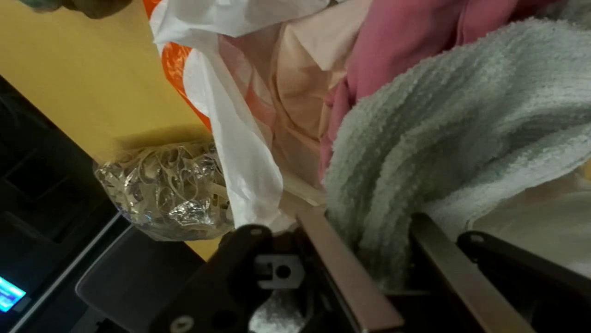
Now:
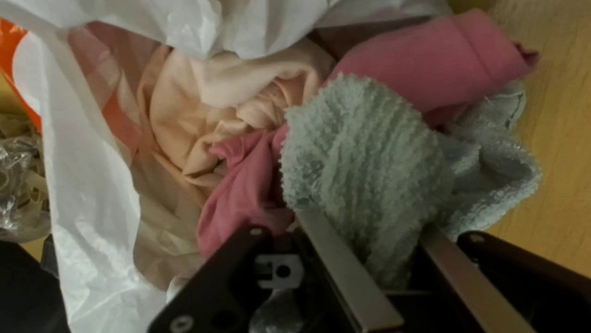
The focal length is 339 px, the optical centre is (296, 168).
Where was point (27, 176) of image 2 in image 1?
[209, 186]
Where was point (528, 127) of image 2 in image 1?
out of view
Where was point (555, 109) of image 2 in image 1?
out of view
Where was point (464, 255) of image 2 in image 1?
on the gripper
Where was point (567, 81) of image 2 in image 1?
out of view
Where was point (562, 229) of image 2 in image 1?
out of view
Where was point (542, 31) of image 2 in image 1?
out of view
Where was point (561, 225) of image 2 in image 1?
out of view
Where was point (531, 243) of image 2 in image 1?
out of view
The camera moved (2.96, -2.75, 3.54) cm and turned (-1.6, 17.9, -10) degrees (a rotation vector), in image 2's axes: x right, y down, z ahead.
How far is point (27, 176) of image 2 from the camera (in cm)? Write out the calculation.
Same point in image 1: (209, 186)
Lens distortion: small
Without the rotation = (209, 186) rotated by (1.6, -17.9, 10) degrees = (81, 151)
Parallax in x = 81 - 27 = 54 px
Pixels from centre = 81 - 296 = -215 px
Depth = (focal length × move right - pixels from centre × move ahead) / parallax = (339 × 2.96 - (-215) × 3.54) / 54 = (1003.44 - (-761.1)) / 54 = 1764.54 / 54 = 32.7 cm
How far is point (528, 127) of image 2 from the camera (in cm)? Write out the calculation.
Same point in image 1: out of view, so can't triangulate
Estimated depth ≈ 22.2 cm
